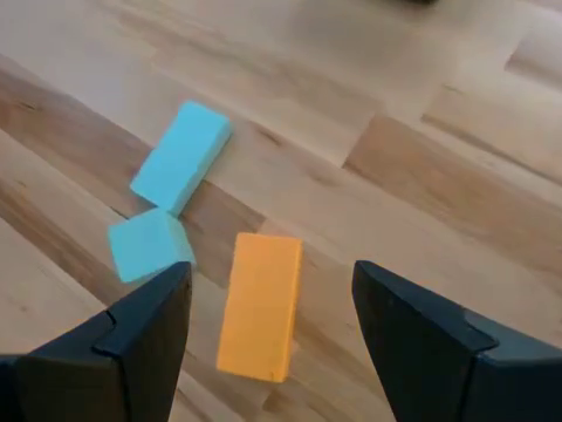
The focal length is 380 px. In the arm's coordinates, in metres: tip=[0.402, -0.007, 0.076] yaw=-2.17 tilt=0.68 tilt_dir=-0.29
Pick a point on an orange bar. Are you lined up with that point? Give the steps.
Orange bar: at (260, 306)
Spot straight below the gripper: (298, 291)
Offset right in the picture ≈ -0.016 m
Offset up in the picture ≈ -0.006 m
Picture right, in the arm's axes = (cos(yaw), sin(yaw)) = (cos(-2.17), sin(-2.17)) = (-0.564, -0.826)
Picture up, in the arm's axes = (-sin(yaw), cos(yaw)) = (0.826, -0.564)
Move = offset right * picture right + offset up * picture up = -0.016 * (-0.564, -0.826) + (-0.006) * (0.826, -0.564) = (0.004, 0.017) m
Goal = tip + move = (0.402, -0.007) + (0.004, 0.017) = (0.406, 0.010) m
Length of the move = sqrt(0.004^2 + 0.017^2) = 0.017 m
Lined up (within 0.02 m)? 0.017 < 0.02, so yes
